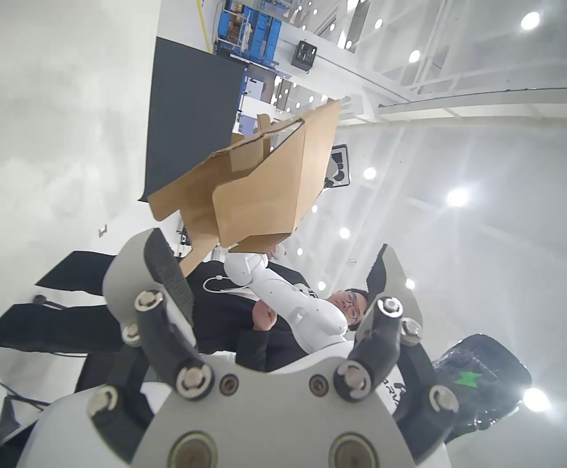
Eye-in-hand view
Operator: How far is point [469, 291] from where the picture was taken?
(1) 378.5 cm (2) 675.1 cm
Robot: 1
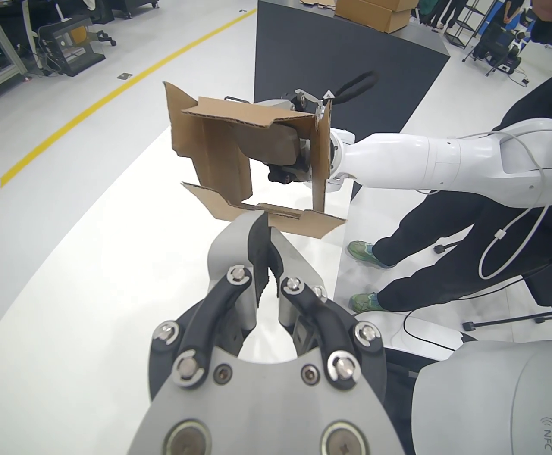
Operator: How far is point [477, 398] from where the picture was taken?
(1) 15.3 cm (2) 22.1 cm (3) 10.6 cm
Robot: 2
